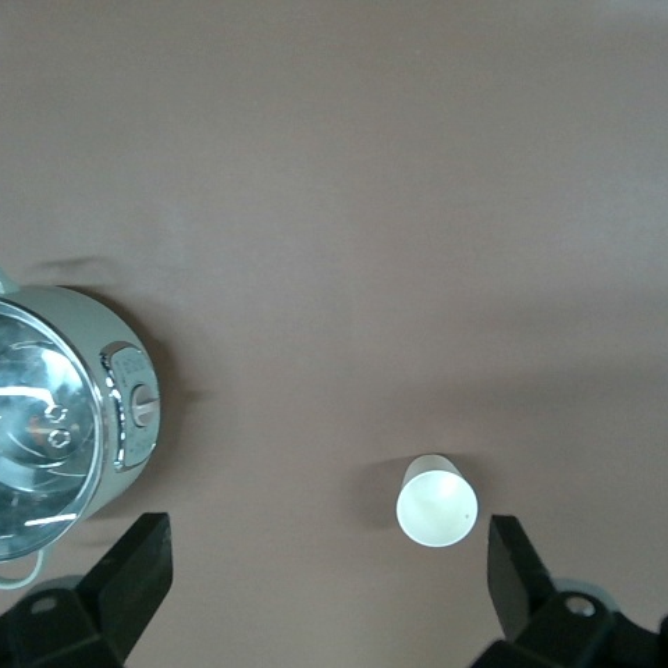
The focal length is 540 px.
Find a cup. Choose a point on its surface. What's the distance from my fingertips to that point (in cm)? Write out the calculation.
Where the fingertips would meet: at (329, 543), depth ~ 16.4 cm
Cup: at (437, 501), depth ~ 52.5 cm
Forward = object depth - fingertip depth = 52.5 - 16.4 = 36.1 cm
Right of the fingertips ~ 8.3 cm
Down from the fingertips ~ 9.5 cm
Distance = sqrt(forward**2 + right**2 + down**2) = sqrt(36.1**2 + 8.3**2 + 9.5**2) = 38.2 cm
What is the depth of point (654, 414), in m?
0.587
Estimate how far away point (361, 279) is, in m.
0.579
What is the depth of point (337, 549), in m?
0.610
